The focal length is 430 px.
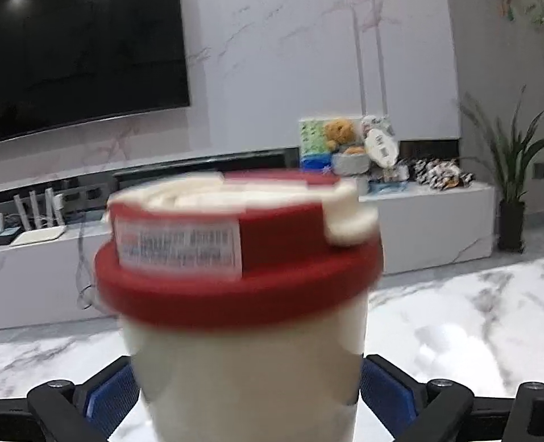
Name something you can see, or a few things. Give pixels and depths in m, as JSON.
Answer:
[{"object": "red lid", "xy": [244, 312], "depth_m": 0.086}]

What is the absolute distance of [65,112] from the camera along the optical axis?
148.1 cm

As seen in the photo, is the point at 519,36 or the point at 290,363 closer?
the point at 290,363

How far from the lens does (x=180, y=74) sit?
153.0 centimetres

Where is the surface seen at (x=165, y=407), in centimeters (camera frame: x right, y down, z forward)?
(-2.7, 4.8, 9.9)

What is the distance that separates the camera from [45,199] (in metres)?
1.562

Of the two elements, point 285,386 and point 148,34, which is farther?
point 148,34

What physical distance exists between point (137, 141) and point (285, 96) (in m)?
0.628

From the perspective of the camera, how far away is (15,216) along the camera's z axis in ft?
5.130

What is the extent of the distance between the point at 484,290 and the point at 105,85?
1.482m

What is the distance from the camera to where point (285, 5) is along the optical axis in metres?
1.620

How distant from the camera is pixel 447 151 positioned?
188.8 cm

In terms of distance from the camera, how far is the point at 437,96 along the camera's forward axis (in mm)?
1824

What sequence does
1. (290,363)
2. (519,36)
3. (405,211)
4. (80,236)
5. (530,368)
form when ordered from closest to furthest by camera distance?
(290,363) < (530,368) < (80,236) < (405,211) < (519,36)

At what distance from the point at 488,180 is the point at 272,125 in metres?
1.137

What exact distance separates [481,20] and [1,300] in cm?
251.4

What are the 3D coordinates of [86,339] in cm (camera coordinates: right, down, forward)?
(-21.4, 13.4, 44.3)

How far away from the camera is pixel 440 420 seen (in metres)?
0.080
